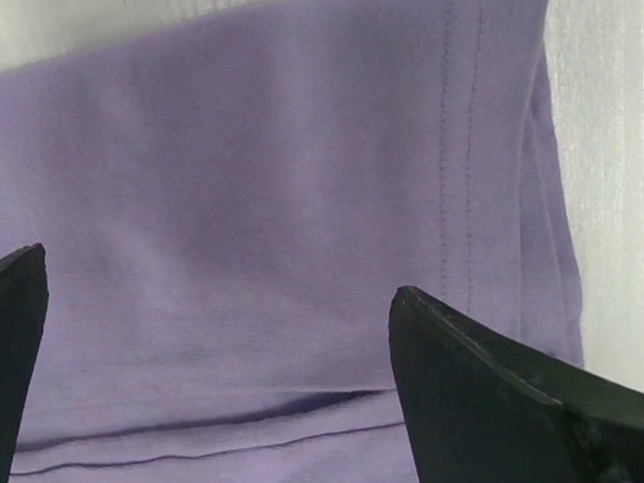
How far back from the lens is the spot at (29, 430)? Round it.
~20 cm
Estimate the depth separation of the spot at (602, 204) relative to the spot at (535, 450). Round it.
~9 cm
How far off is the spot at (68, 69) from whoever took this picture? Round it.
~16 cm
